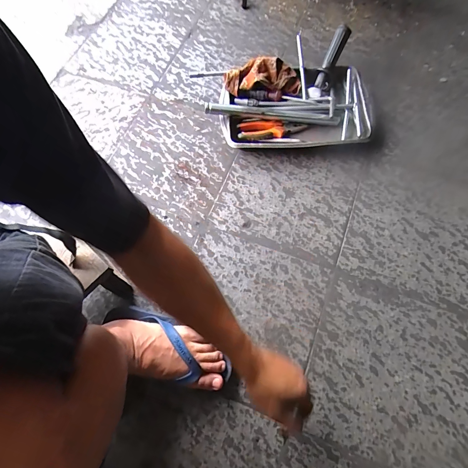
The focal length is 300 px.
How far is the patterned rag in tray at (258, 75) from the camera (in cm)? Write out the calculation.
Opposite edges: (224, 76), (300, 81)
Physical size across the line of sight ≈ 19.1 cm
Apparent size = √((300 − 224)² + (81 − 76)²) = 76 px
Distance from the camera = focal length × physical size ÷ apparent size = 300 × 19.1 ÷ 76 = 75.4 cm
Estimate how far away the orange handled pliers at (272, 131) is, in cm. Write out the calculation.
Opposite edges: (237, 126), (306, 129)
Physical size across the line of sight ≈ 17.1 cm
Apparent size = √((306 − 237)² + (129 − 126)²) = 69 px
Distance from the camera = focal length × physical size ÷ apparent size = 300 × 17.1 ÷ 69 = 74.3 cm
